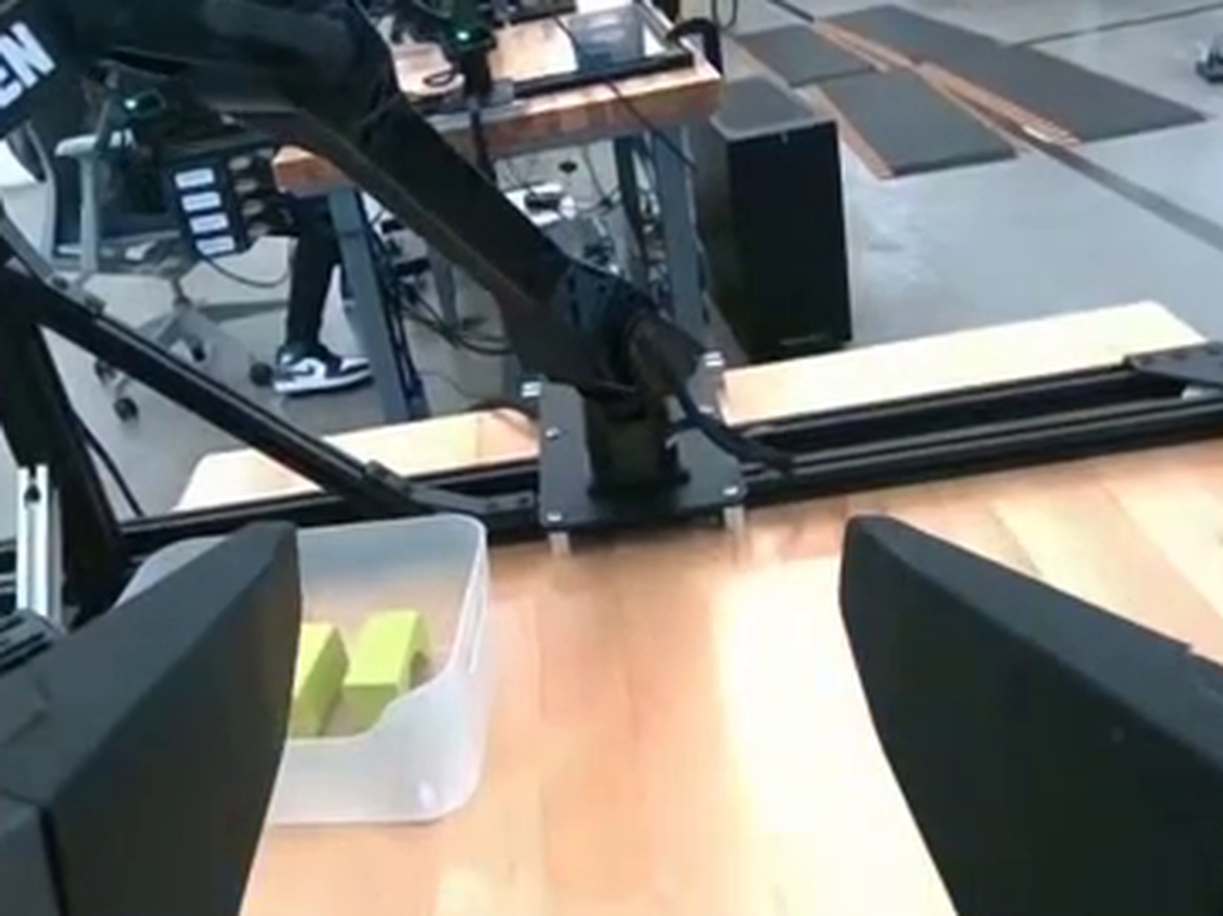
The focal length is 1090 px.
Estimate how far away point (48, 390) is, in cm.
66.4
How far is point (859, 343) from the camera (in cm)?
262.4
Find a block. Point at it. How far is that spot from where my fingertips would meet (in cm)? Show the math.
Where the fingertips would meet: pixel (591, 558), depth ≈ 10.9 cm
Block: pixel (390, 654), depth ≈ 56.0 cm
Forward = object depth - fingertip depth = 56.0 - 10.9 = 45.1 cm
Right of the fingertips ≈ -6.0 cm
Down from the fingertips ≈ 12.7 cm
Distance = √(forward² + right² + down²) = √(45.1² + (-6.0)² + 12.7²) = 47.2 cm
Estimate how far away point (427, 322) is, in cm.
263.0
